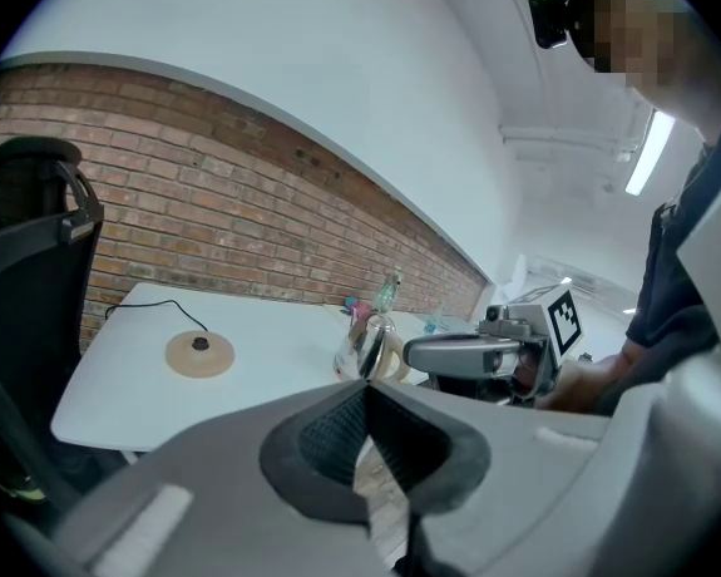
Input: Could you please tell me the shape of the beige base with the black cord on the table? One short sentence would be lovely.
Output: The beige base is round.
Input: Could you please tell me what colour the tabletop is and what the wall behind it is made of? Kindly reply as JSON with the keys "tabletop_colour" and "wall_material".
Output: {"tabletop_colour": "white", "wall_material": "brick"}
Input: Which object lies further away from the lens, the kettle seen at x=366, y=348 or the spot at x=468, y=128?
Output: The spot at x=468, y=128.
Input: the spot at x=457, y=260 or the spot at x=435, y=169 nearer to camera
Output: The spot at x=435, y=169.
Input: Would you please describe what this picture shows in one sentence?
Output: A gripper is seen up close in front of a white table holding a shiny kettle and a corded base, with a brick wall behind, a black chair on the left and a person on the right beside another gripper device.
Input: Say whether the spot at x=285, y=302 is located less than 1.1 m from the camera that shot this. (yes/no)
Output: Yes.
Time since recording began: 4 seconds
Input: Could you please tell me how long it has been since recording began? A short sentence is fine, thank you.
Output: It has been 4 seconds since recording began.
